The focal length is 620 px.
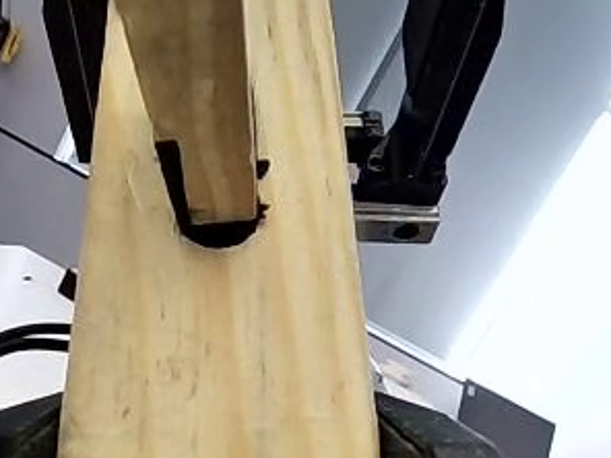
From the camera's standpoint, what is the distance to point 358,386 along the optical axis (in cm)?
7.9

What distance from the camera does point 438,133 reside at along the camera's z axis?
0.149 m

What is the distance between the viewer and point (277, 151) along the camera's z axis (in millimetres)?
100

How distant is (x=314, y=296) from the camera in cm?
8.6

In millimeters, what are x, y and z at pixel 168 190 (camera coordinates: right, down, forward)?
(-19, -5, 86)

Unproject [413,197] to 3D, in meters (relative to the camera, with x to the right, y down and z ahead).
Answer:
(0.026, -0.007, 0.161)

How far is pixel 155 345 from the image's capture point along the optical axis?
7.9 centimetres

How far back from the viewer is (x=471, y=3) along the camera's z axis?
0.129m

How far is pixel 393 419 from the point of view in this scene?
80mm

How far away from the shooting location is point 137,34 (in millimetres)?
66

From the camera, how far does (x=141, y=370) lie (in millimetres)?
77
